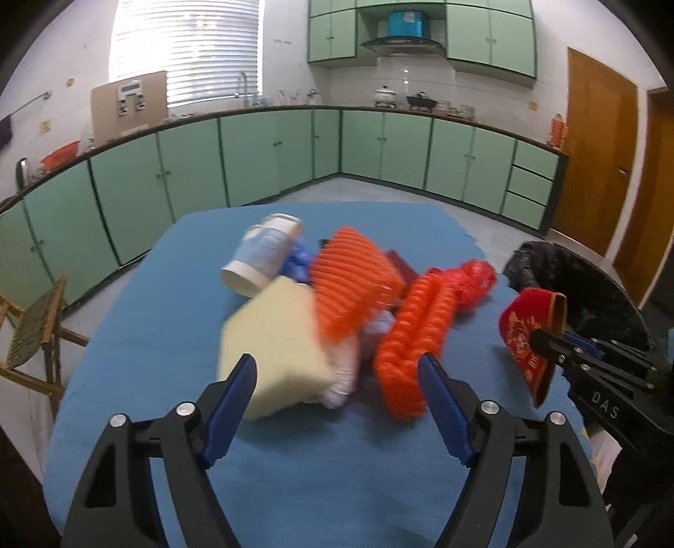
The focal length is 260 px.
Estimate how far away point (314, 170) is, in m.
2.216
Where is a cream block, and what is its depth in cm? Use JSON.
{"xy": [274, 350], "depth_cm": 15.6}
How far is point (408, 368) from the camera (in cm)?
14.2
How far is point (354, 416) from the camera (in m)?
0.181
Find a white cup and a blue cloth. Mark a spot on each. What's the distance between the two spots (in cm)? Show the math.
White cup: at (261, 253), depth ≈ 22.7 cm
Blue cloth: at (169, 337), depth ≈ 22.9 cm
Offset across the image ≈ 13.9 cm
Depth offset = 22.9 - 22.7 = 0.2 cm
Straight-line distance = sqrt(offset across the image^2 + depth offset^2) = sqrt(13.9^2 + 0.2^2) = 13.9 cm
